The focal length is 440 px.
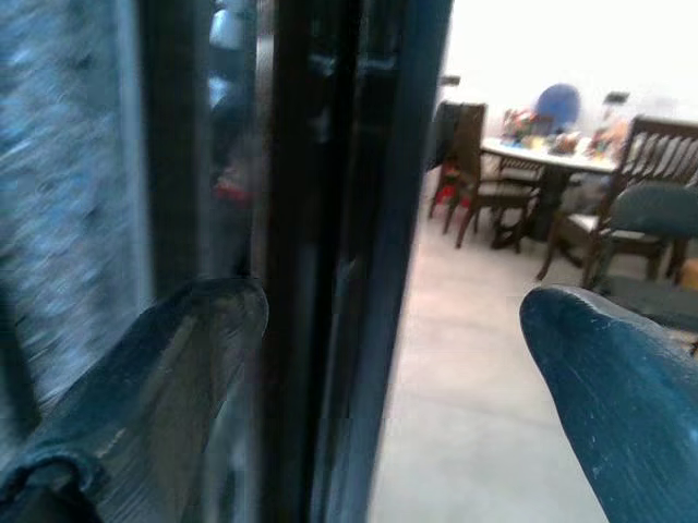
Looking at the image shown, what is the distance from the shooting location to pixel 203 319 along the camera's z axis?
0.237 ft

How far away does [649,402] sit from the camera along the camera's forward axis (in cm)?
6.2

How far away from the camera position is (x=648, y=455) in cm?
6.2

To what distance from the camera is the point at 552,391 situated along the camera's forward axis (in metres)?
0.092

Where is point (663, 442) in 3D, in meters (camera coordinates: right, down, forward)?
(0.043, 0.025, 0.060)

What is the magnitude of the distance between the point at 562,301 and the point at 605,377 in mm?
15

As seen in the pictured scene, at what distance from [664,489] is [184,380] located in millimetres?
71

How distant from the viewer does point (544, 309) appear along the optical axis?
0.088 m

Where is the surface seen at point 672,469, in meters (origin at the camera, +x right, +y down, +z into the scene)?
(0.045, 0.029, 0.062)

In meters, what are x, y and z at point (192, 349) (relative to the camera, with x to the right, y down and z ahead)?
(-0.024, 0.014, 0.068)

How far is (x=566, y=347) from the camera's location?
3.27 inches

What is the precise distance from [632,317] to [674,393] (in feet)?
0.052

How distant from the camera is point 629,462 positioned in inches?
2.60

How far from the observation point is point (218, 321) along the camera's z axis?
77mm

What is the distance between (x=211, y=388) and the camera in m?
0.074

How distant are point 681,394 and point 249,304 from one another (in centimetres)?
7.2
